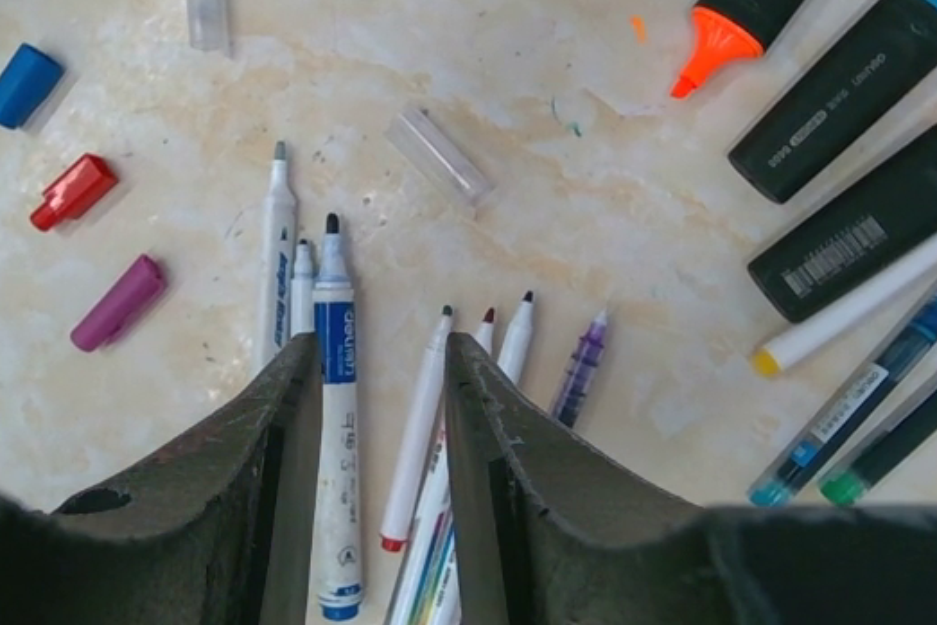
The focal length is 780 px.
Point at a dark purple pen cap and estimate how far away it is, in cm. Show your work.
Location: (137, 290)
Edges: (82, 351), (157, 267)
Span in pixels = sqrt((157 - 82)**2 + (351 - 267)**2) = 113 px
True span ~ 4.3 cm
Depth = focal length * true span / span in pixels = 780 * 4.3 / 113 = 29.7 cm
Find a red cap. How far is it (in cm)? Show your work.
Location: (88, 178)
Edges: (36, 227), (105, 163)
Span in pixels = sqrt((105 - 36)**2 + (227 - 163)**2) = 94 px
True span ~ 3.6 cm
Depth = focal length * true span / span in pixels = 780 * 3.6 / 94 = 29.9 cm
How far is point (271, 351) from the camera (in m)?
0.277
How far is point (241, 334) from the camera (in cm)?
28.6
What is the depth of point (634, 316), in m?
0.265
